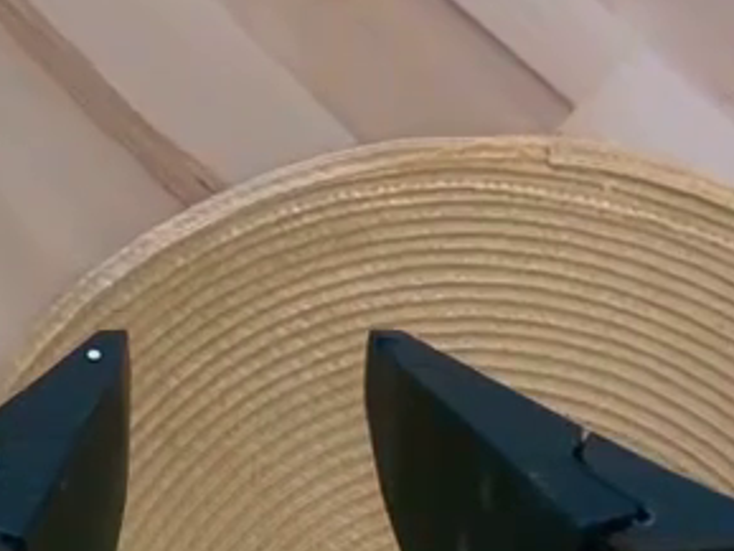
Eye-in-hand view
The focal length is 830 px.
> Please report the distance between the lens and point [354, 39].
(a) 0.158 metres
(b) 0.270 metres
b
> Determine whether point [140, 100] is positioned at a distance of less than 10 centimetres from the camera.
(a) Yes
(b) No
b
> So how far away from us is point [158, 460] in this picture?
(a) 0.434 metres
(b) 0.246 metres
b
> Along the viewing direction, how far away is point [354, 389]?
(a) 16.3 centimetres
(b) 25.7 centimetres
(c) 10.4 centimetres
b
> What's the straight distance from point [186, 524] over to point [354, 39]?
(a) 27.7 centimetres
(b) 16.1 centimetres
b
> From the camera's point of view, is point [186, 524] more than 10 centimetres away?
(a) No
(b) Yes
b
